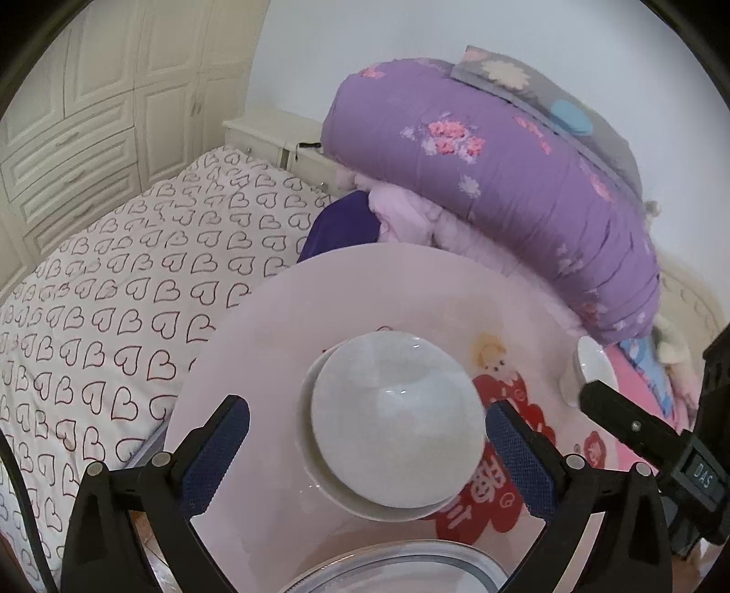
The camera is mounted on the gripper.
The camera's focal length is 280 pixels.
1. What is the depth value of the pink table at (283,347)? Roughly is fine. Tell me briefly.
The pink table at (283,347) sits 0.25 m from the camera.
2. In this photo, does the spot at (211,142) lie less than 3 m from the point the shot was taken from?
yes
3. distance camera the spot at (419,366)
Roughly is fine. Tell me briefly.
The estimated depth of the spot at (419,366) from the camera is 0.18 m.
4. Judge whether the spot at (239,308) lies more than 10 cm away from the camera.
yes
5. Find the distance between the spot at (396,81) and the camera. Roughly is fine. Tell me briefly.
Along the camera's viewing axis, the spot at (396,81) is 0.49 m out.
